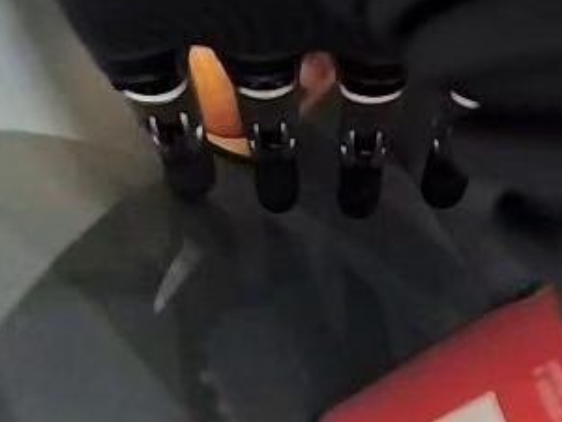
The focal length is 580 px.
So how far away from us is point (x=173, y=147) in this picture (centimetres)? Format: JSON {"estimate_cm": 15.6}
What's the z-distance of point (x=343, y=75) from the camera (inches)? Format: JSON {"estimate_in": 5.7}
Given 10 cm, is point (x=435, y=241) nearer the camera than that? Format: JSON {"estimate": false}
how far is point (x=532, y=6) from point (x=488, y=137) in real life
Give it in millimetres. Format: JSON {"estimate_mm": 13}
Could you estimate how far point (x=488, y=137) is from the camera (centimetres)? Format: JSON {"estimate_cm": 5.6}
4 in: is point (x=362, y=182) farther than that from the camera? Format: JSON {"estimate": true}
